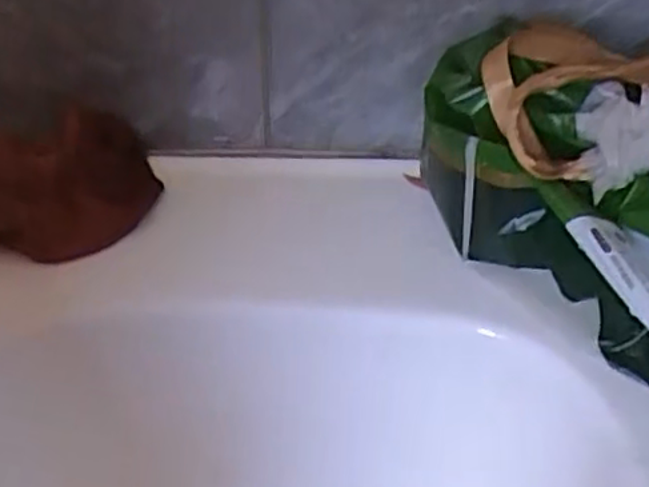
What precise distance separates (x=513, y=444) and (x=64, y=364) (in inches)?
8.96

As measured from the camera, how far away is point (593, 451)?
1.247 feet

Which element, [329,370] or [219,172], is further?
[219,172]

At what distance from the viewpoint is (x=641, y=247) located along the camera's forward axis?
34.5 cm

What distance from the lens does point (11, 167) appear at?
41.4 cm

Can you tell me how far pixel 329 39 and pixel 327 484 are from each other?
23.1 centimetres

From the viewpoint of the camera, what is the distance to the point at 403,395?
395 millimetres

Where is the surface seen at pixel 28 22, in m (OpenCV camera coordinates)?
(-0.162, -0.121, 0.411)

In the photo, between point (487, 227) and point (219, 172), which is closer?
point (487, 227)

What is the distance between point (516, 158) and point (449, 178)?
41mm

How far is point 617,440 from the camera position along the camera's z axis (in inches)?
14.76

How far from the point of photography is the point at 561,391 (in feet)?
1.246

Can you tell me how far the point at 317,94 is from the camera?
1.450 ft

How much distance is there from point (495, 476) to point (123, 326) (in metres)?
0.197

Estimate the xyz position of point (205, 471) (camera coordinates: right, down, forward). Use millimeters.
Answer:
(-61, 117, 406)

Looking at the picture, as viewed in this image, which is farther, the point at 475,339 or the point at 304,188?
the point at 304,188

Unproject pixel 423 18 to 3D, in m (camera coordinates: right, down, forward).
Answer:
(0.051, -0.118, 0.409)

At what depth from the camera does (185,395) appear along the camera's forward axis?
1.313 ft

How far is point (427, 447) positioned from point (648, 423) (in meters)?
0.101

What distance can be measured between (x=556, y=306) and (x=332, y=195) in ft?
0.446

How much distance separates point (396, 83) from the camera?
17.17 inches
